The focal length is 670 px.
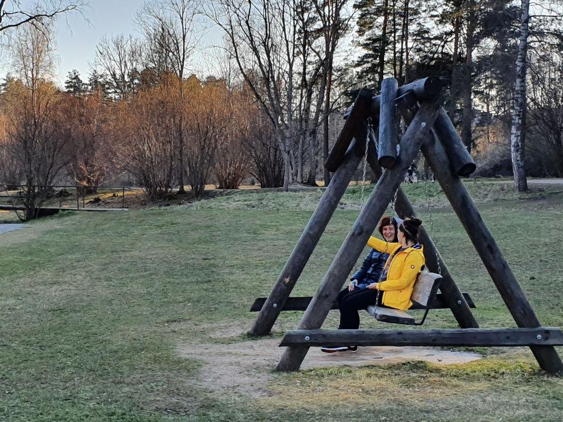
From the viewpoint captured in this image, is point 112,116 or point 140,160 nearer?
point 140,160

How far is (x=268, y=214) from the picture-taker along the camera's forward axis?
23.1 metres

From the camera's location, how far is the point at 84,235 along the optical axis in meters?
19.3

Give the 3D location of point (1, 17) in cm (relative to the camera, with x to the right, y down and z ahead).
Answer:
(-1195, -827, 2830)

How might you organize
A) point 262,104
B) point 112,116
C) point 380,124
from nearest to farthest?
1. point 380,124
2. point 262,104
3. point 112,116

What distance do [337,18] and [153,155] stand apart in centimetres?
1216

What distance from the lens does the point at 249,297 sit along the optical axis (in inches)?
397

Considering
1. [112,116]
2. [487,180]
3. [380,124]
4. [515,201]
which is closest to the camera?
[380,124]

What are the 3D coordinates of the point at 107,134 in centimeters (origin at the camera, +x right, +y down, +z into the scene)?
(-1175, -518, 4494)

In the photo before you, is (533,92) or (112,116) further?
(112,116)

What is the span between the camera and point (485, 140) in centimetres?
7198

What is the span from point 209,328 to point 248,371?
2.20m

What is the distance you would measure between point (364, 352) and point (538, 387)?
180cm

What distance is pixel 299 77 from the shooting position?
132ft

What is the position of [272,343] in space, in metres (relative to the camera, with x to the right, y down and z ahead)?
(-0.10, 1.35, 6.85)

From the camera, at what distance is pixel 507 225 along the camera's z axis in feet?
56.6

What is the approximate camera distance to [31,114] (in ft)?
90.1

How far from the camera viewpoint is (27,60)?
45282 millimetres

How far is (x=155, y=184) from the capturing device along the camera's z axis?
3145cm

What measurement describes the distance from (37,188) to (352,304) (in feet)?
76.4

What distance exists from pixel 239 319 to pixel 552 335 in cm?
402

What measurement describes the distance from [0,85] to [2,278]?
149 feet
